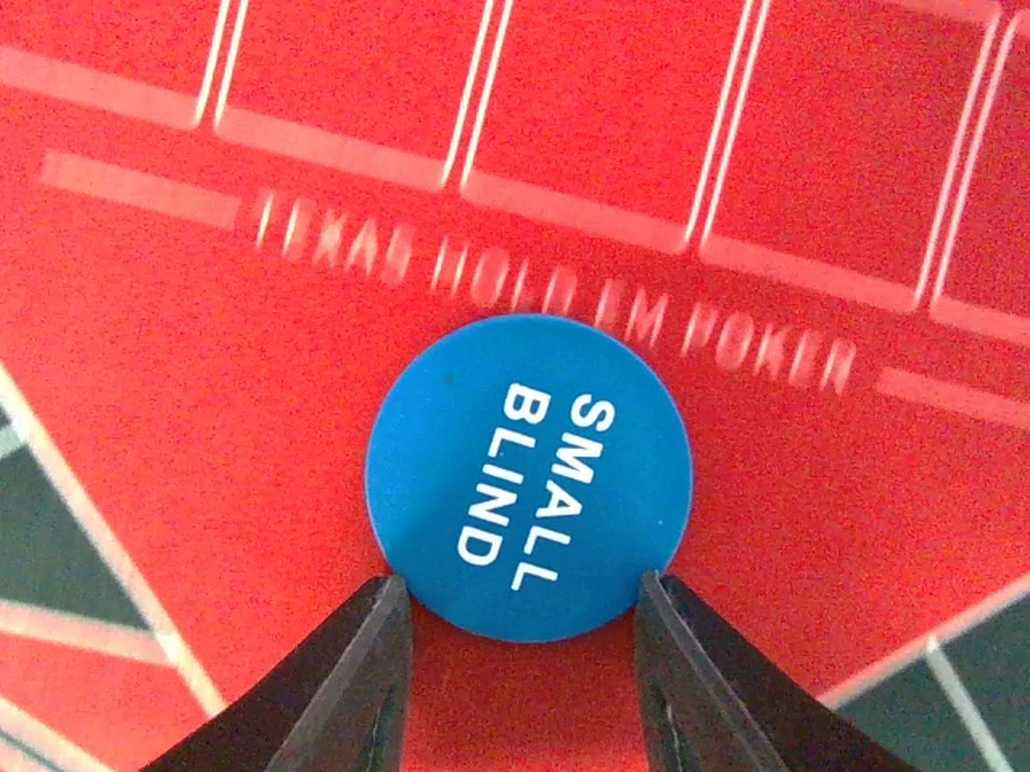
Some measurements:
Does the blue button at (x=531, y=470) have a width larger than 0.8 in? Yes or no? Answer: Yes.
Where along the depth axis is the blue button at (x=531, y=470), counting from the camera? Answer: Around 86 mm.
